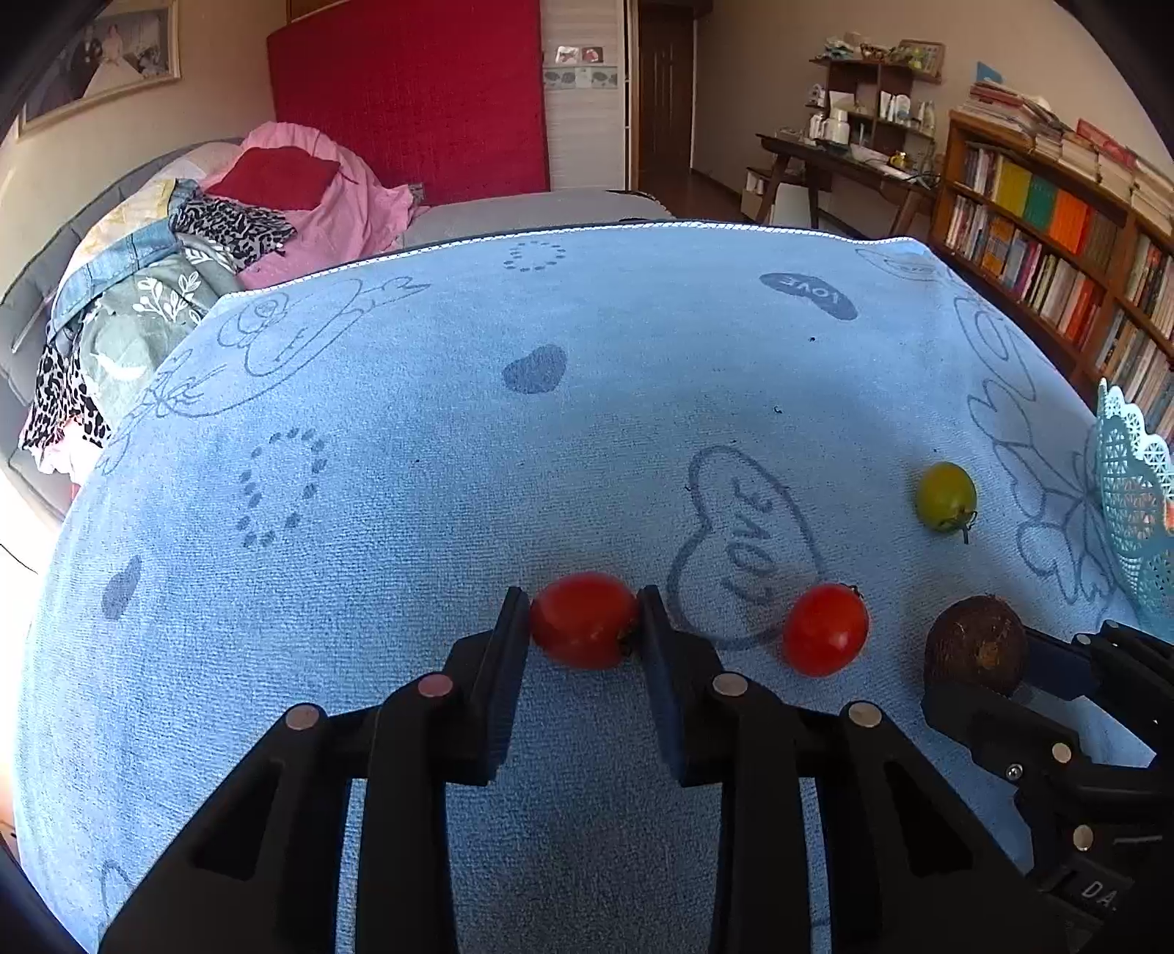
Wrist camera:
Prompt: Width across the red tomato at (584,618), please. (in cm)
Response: I'd estimate 2.7 centimeters.

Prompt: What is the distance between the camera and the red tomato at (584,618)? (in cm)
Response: Its depth is about 10.7 centimeters.

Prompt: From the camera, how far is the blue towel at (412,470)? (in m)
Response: That's 0.168 meters.

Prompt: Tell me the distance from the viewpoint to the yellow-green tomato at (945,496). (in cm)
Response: About 13.4 centimeters.

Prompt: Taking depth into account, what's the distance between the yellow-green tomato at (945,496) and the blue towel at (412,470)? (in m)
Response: About 0.210 meters apart.

